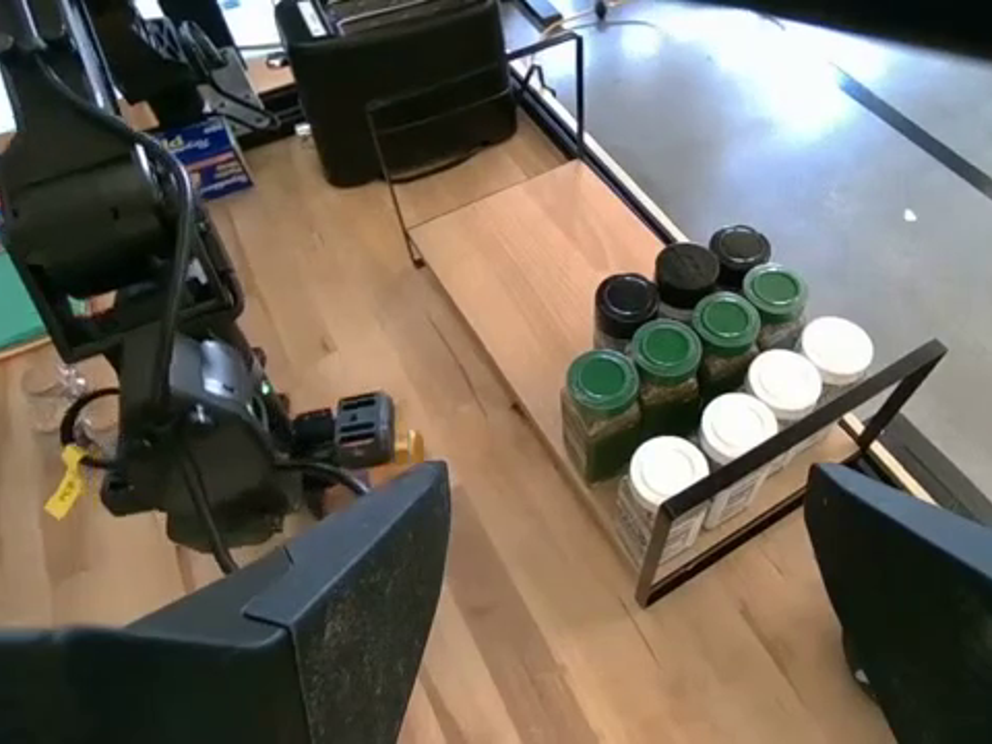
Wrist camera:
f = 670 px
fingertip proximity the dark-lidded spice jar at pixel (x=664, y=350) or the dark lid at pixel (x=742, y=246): The dark-lidded spice jar
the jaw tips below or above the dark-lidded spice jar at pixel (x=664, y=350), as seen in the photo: Below
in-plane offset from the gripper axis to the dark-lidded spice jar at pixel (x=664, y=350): 5.0 cm to the right / 7.7 cm down
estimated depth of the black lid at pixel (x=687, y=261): 46.0 cm
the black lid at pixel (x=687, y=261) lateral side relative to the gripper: Right
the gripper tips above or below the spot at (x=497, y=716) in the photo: Above
